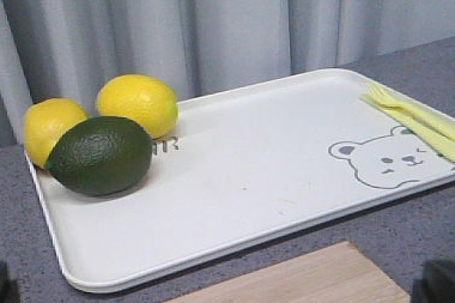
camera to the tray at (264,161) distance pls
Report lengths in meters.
0.528 meters
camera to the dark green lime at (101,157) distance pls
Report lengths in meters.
0.461 meters
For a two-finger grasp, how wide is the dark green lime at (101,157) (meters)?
0.073 meters
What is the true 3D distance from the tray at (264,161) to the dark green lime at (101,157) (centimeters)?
15.0 centimeters
